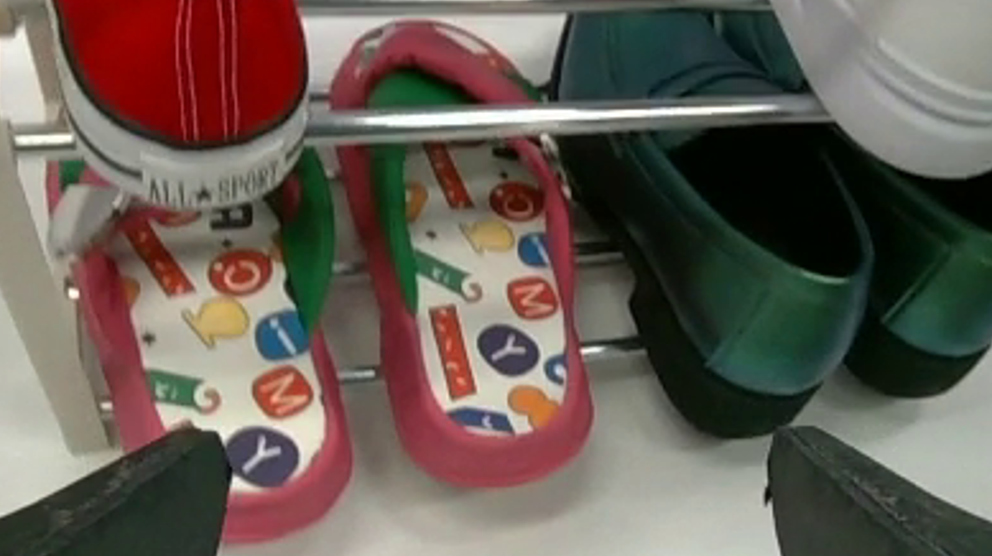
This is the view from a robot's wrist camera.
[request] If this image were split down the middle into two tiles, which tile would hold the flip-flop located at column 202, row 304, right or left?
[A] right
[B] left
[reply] B
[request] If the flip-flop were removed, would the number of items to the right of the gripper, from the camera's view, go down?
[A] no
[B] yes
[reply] A
